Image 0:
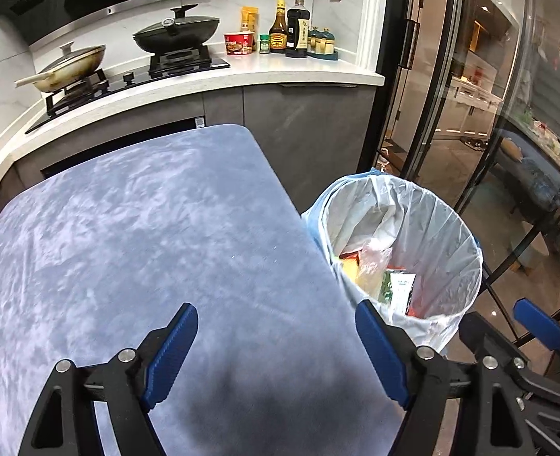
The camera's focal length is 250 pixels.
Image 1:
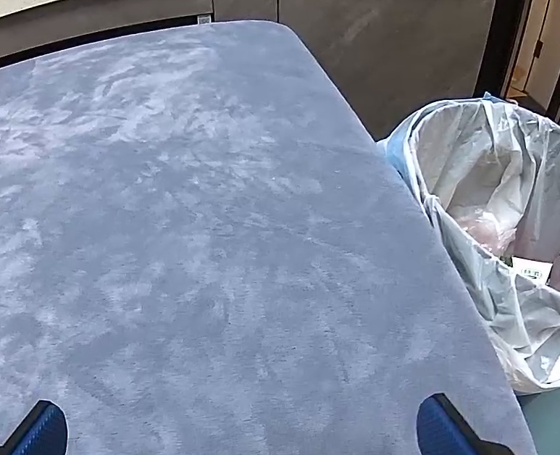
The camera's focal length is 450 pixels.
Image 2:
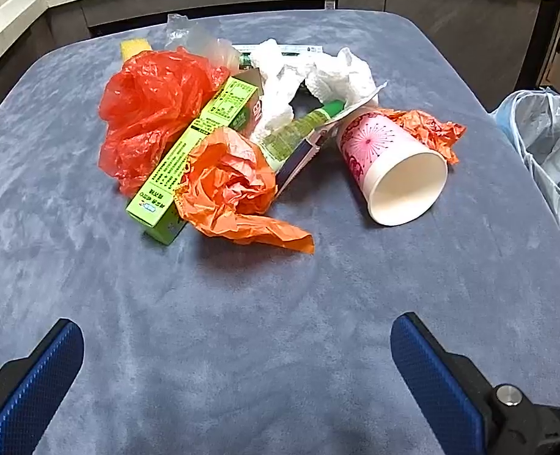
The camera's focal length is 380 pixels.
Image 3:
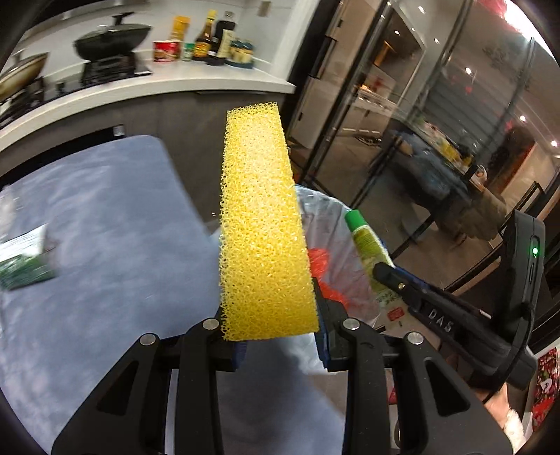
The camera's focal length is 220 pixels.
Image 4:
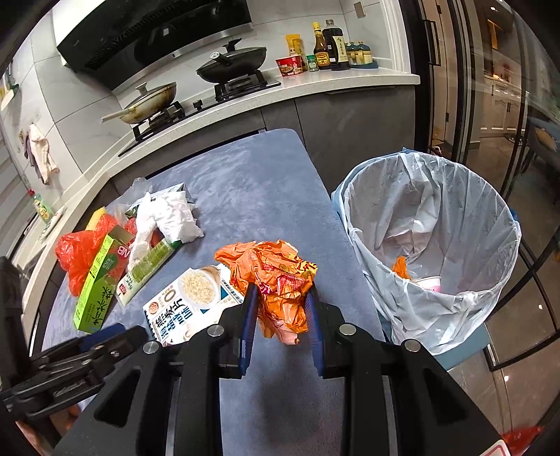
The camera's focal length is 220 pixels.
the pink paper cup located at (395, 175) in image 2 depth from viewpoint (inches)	10.3
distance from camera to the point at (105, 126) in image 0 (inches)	21.1
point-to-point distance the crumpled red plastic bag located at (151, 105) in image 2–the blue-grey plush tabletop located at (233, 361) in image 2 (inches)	7.5
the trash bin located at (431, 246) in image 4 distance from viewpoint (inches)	14.3
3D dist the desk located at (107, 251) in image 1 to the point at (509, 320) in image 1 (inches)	10.0
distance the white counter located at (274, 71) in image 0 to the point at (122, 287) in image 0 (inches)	26.5
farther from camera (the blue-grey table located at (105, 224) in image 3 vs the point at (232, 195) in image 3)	blue-grey table located at (105, 224) in image 3
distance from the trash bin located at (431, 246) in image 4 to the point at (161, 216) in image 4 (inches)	18.3
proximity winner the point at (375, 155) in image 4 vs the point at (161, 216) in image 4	point at (161, 216) in image 4
